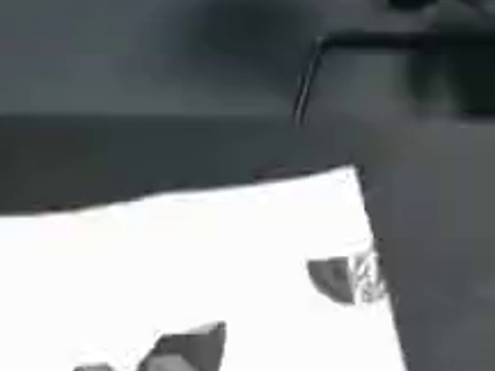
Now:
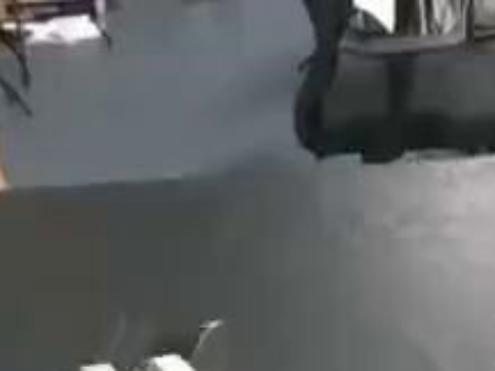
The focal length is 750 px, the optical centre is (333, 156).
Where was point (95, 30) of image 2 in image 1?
out of view
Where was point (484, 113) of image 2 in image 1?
out of view
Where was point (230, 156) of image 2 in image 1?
out of view
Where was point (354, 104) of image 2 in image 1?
out of view
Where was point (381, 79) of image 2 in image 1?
out of view
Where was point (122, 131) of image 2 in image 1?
out of view
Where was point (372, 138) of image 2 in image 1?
out of view
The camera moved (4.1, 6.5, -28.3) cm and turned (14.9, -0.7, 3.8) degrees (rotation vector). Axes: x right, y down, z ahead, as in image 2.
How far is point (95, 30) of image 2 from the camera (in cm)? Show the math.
In image 1: out of view, so can't triangulate
Depth by eye ~ 467.6 cm
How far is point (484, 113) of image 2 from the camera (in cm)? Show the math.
In image 1: out of view, so can't triangulate
Depth by eye ~ 161.3 cm
